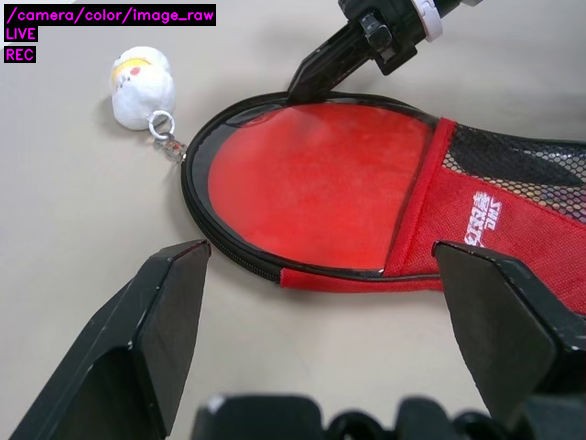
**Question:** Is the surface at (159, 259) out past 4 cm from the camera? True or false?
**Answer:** True.

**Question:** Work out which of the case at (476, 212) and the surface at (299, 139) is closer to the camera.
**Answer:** The case at (476, 212).

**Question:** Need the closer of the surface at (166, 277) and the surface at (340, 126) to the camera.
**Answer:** The surface at (166, 277).

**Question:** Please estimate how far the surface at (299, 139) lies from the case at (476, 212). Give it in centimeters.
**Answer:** 12.8 cm.

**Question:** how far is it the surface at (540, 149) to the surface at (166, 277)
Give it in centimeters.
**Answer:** 27.5 cm.

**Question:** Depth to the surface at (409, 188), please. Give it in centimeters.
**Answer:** 23.9 cm.

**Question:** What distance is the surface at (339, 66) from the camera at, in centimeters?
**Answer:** 26.5 cm.

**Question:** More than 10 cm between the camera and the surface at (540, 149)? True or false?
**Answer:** True.

